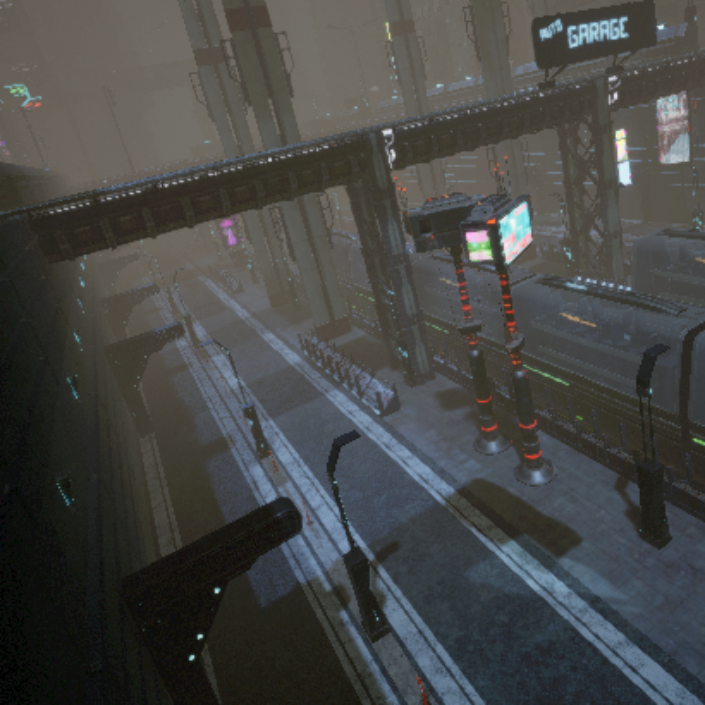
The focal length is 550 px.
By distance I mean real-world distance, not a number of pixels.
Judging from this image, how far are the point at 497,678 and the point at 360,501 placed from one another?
7.95 m

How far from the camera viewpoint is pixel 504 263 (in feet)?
48.2

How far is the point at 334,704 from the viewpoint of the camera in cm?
1408

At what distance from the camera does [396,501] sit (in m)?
19.8

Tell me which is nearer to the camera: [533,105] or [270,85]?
[533,105]

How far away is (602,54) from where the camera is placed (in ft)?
73.4

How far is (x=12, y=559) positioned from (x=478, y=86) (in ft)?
192

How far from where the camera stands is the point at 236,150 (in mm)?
39382

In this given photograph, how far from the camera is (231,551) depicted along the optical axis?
41.2 ft

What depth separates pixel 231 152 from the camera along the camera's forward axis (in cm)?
3928

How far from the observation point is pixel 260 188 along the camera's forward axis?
20554 mm

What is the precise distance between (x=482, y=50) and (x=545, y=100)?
11.8 m

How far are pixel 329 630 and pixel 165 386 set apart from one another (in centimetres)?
2251

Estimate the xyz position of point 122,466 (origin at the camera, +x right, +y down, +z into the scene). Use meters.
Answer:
(-7.18, 3.47, 19.06)

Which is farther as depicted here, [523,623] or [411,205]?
[411,205]

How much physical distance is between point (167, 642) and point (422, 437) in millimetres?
12481

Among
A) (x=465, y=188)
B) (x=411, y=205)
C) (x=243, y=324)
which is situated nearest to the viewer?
(x=243, y=324)

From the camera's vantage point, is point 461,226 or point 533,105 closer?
point 461,226

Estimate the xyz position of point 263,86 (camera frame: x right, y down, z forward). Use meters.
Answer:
(-4.75, -14.52, 29.03)

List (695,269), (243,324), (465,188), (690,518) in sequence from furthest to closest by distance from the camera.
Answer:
1. (465,188)
2. (243,324)
3. (695,269)
4. (690,518)

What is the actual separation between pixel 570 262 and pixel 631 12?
1532 centimetres

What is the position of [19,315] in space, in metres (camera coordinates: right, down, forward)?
(-6.71, -0.86, 12.05)

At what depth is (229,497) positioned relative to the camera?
2276 centimetres
